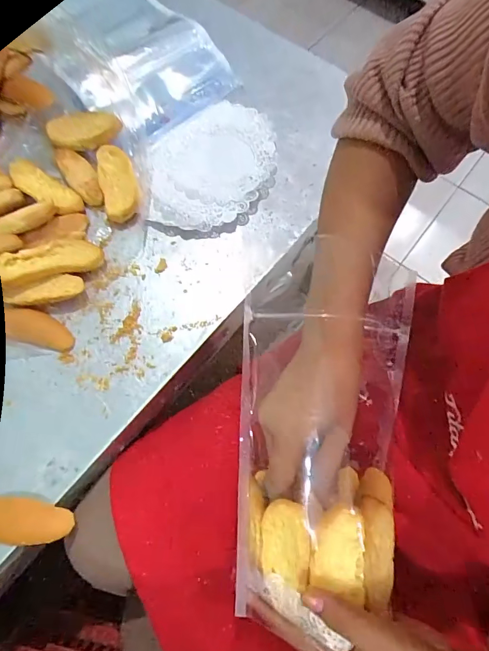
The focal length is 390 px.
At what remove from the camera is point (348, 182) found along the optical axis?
307 millimetres

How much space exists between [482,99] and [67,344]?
0.396m

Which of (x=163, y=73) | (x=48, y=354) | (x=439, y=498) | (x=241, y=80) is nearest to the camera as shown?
(x=439, y=498)

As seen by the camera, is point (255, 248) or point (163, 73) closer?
point (255, 248)

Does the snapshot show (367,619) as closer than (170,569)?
Yes

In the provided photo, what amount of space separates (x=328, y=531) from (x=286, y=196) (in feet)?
1.192

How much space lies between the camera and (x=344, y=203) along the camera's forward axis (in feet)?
1.026

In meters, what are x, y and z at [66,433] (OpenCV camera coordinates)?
(-0.170, 0.103, 0.371)

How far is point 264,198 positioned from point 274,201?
13mm

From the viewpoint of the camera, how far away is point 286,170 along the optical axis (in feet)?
1.595

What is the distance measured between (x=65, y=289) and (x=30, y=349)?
0.228 ft

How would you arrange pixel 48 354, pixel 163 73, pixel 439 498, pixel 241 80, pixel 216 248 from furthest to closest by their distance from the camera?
1. pixel 163 73
2. pixel 241 80
3. pixel 216 248
4. pixel 48 354
5. pixel 439 498

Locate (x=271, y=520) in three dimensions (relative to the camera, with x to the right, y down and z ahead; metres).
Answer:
(0.020, 0.143, 0.284)

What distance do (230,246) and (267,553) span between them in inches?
12.12

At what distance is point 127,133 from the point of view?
47.4 centimetres

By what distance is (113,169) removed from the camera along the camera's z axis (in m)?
0.461

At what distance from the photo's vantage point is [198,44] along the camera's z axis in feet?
1.856

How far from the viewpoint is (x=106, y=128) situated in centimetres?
46.2

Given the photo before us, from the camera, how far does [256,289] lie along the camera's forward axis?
16.77 inches

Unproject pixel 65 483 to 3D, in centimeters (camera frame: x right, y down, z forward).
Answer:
(-16.2, 14.3, 35.2)

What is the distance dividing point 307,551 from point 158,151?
46.0cm

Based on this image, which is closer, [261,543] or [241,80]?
[261,543]

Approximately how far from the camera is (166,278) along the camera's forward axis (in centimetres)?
43.5
